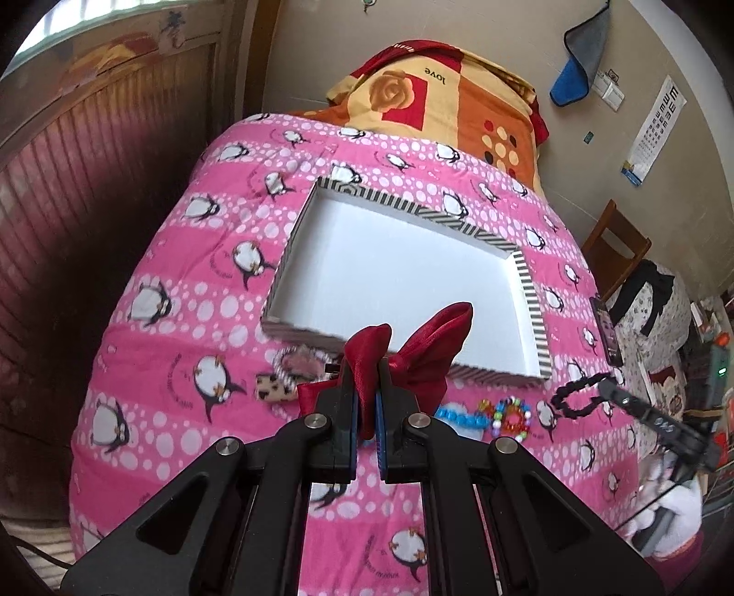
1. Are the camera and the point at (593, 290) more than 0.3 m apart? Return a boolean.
True
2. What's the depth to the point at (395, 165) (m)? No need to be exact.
~0.46 m.
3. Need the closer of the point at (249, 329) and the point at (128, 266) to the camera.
The point at (249, 329).
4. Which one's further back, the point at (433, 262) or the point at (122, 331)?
The point at (433, 262).
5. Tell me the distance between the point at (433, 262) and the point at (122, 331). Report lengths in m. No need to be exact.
~0.39 m.
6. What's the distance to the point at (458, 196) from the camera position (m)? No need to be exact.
~0.47 m.
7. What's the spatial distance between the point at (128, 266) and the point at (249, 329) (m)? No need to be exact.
~0.35 m.
